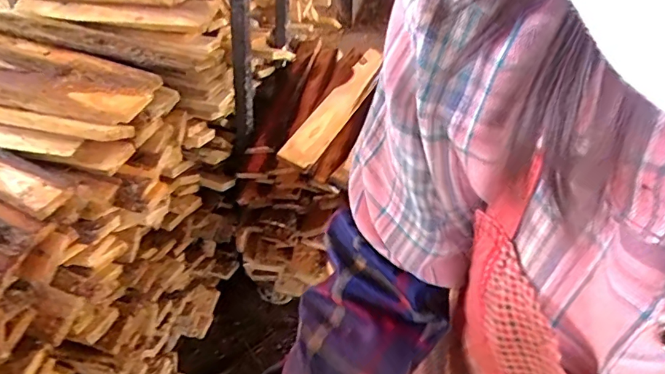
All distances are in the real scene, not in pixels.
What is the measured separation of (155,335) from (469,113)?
1.07m

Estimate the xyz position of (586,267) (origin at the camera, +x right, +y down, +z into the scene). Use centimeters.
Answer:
(11.7, 3.7, 22.4)

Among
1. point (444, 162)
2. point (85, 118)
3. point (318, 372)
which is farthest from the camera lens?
point (85, 118)

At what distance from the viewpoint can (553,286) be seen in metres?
0.24

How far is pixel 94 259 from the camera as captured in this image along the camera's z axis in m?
0.85

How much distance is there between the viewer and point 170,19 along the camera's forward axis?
99.2cm

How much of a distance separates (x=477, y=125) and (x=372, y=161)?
0.11m

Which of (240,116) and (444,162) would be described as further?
(240,116)

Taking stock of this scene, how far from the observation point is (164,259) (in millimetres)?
1132

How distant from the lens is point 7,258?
67.2 cm

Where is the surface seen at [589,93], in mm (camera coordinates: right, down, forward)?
(87, -32, 165)

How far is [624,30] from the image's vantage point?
0.342ft

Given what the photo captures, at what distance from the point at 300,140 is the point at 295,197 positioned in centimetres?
13.8

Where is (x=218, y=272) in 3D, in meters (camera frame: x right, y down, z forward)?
(-0.320, 0.239, 1.362)

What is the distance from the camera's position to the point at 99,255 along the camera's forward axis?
0.85 meters

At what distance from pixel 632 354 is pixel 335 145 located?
3.114 ft

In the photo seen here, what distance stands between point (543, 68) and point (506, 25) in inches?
1.68

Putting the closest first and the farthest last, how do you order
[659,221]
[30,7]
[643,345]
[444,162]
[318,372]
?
[659,221], [643,345], [444,162], [318,372], [30,7]

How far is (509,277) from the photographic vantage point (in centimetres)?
25.7

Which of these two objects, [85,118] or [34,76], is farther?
[34,76]

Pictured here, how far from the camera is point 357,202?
0.37 meters

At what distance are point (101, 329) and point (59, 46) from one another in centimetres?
59.3

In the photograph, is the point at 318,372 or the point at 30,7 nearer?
the point at 318,372
